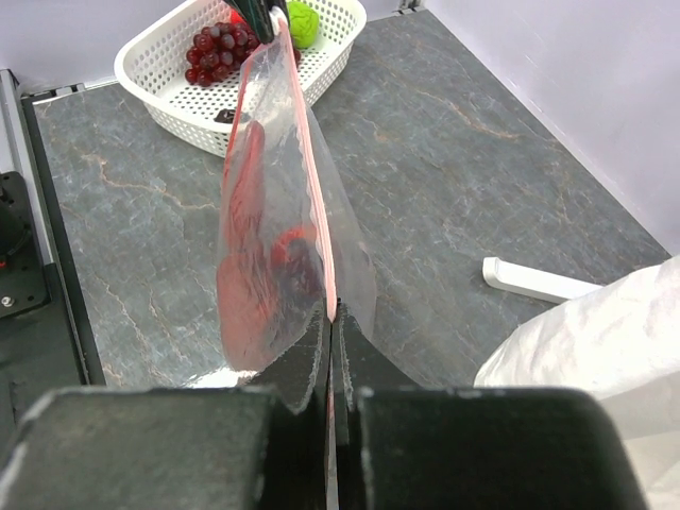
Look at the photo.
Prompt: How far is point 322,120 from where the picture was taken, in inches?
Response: 24.6 inches.

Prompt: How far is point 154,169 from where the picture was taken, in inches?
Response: 21.8 inches.

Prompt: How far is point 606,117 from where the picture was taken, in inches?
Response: 23.2 inches.

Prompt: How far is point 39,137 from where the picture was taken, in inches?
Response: 22.2 inches.

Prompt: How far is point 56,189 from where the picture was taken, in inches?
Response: 20.6 inches.

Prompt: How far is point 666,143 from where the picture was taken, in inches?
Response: 21.0 inches.

